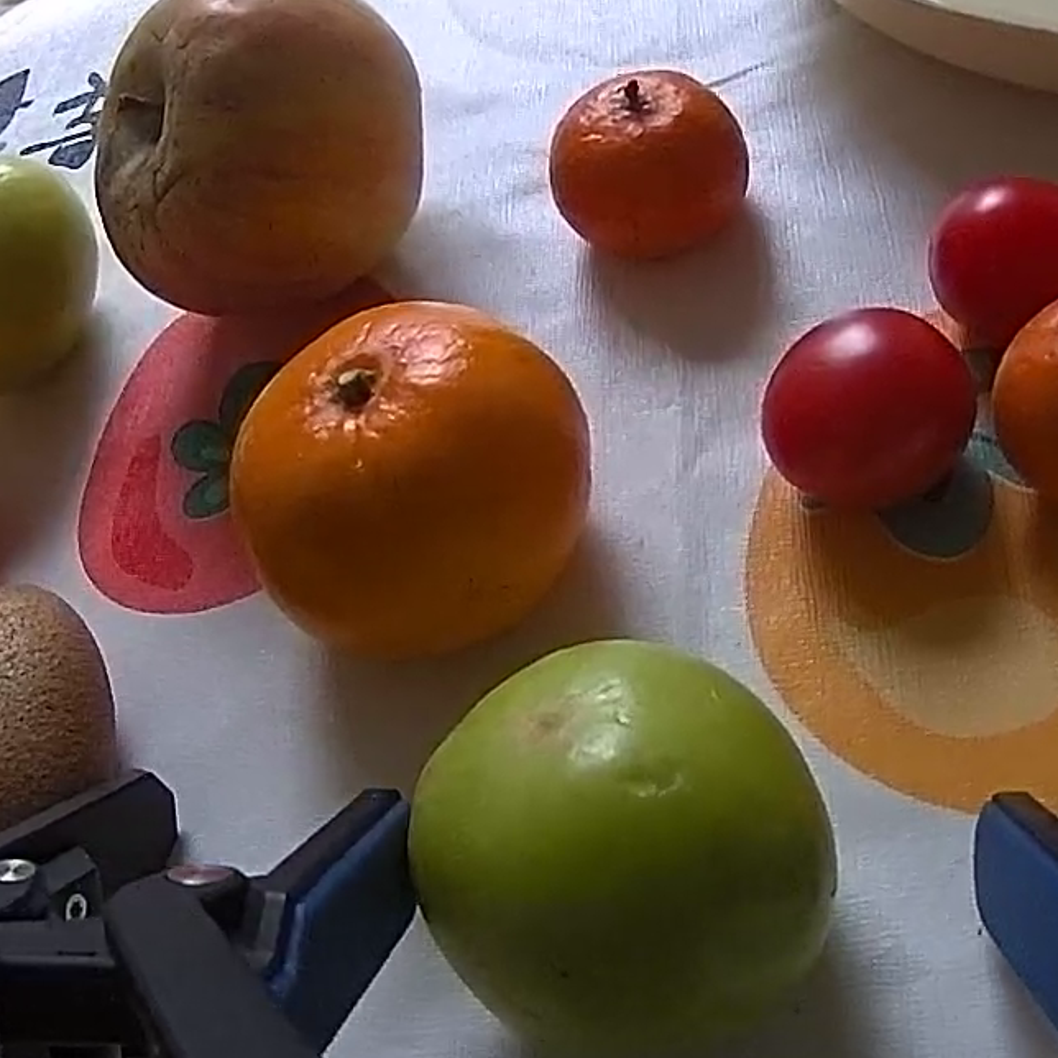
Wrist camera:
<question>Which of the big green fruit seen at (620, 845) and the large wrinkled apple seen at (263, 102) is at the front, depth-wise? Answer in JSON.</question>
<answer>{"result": "big green fruit"}</answer>
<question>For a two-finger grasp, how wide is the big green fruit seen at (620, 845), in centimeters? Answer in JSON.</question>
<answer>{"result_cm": 4.4}</answer>
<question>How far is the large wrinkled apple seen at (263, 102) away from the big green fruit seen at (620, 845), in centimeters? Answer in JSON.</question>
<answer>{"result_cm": 15.5}</answer>
